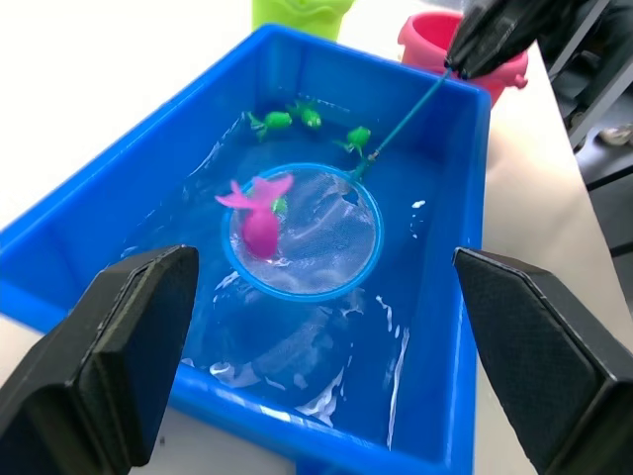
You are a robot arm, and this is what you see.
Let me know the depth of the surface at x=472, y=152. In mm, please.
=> 249 millimetres
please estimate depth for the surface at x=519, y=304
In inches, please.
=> 2.8 inches
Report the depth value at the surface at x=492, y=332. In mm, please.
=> 83 millimetres
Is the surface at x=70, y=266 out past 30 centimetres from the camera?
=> nope
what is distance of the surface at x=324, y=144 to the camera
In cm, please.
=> 32.9 centimetres
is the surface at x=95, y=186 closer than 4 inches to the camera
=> nope
